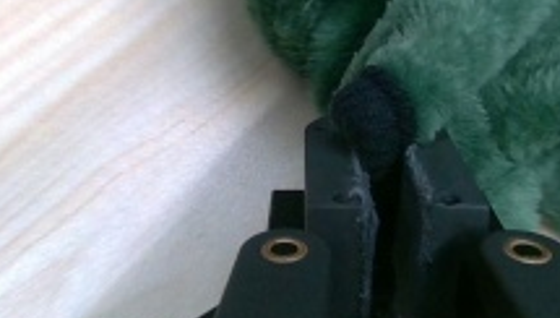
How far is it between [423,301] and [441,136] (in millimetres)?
28

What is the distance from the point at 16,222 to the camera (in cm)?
13.4

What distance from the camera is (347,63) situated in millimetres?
119

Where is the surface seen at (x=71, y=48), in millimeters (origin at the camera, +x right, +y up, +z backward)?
(-54, 29, -151)

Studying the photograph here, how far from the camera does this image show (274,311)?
0.063 metres

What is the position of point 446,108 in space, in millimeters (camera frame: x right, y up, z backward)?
(28, 8, -92)

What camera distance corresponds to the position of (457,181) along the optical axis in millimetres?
81

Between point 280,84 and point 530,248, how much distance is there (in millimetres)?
90

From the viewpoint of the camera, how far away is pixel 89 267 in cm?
13.1

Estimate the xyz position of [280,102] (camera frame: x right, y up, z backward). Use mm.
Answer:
(0, 15, -147)

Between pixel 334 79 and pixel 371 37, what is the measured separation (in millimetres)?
25

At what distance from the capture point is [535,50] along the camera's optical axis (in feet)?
0.335

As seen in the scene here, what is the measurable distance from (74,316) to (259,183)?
49 millimetres

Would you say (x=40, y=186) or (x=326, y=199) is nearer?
(x=326, y=199)

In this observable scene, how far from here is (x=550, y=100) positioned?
0.100 metres

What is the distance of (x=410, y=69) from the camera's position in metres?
0.089

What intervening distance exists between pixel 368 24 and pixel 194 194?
58 millimetres

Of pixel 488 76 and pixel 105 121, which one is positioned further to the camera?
pixel 105 121

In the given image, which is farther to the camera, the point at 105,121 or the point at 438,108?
the point at 105,121

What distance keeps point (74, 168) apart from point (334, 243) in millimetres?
82

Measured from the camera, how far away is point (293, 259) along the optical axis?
2.78 inches
